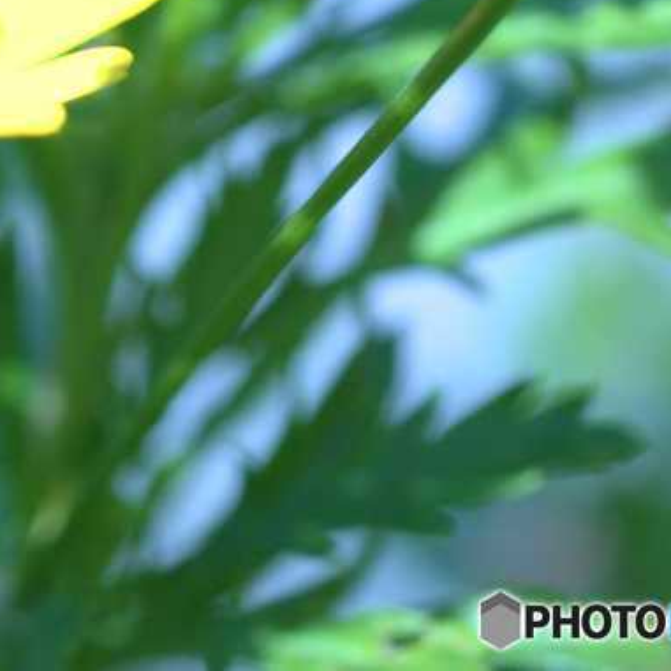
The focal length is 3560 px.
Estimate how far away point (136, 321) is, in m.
0.195
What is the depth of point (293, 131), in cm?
19.6
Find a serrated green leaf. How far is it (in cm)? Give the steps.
Location: (372, 479)
Edge pixels: (124, 585), (585, 397)
Apparent size = sqrt((585 - 124)**2 + (585 - 397)**2) = 498 px
Physical size ~ 2.5 cm
Distance = focal length * physical size / apparent size = 3560 * 2.5 / 498 = 17.9 cm
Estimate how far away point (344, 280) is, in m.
0.194
